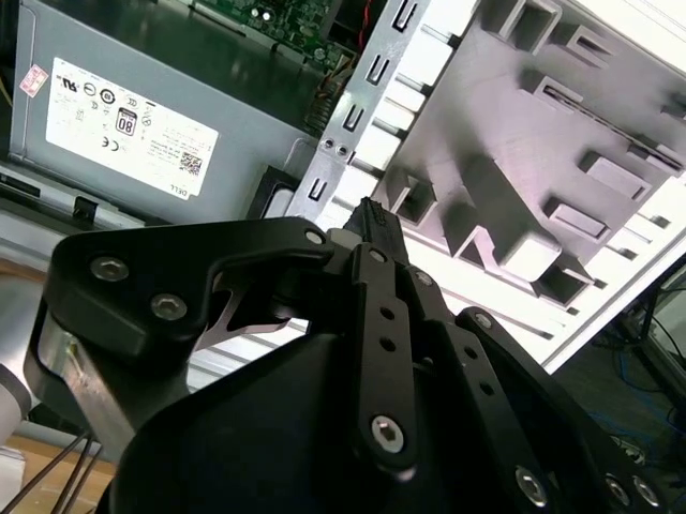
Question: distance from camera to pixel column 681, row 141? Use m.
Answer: Estimated at 0.343 m.

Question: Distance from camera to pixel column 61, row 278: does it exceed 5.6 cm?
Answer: yes

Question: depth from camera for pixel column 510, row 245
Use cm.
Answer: The depth is 24.7 cm.

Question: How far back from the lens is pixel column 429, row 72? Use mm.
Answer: The depth is 330 mm.

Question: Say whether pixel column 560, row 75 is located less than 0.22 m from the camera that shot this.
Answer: no

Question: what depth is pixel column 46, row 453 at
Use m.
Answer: Its depth is about 0.816 m.

